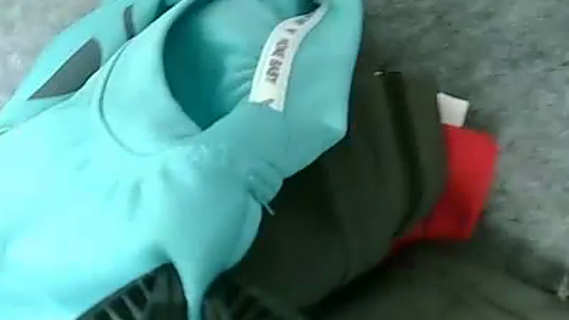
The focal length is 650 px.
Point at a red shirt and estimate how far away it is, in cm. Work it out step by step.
Pixel: (459, 185)
Opposite edges: (433, 239), (479, 130)
Size in the image = sqrt((479 - 433)^2 + (239 - 130)^2) = 118 px
Physical size ≈ 4.5 cm
Distance = focal length * physical size / size in the image = 650 * 4.5 / 118 = 24.8 cm
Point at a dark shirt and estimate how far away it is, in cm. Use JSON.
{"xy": [374, 185], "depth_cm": 20.7}
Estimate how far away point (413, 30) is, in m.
0.269
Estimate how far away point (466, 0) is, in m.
0.262
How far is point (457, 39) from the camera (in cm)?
26.3
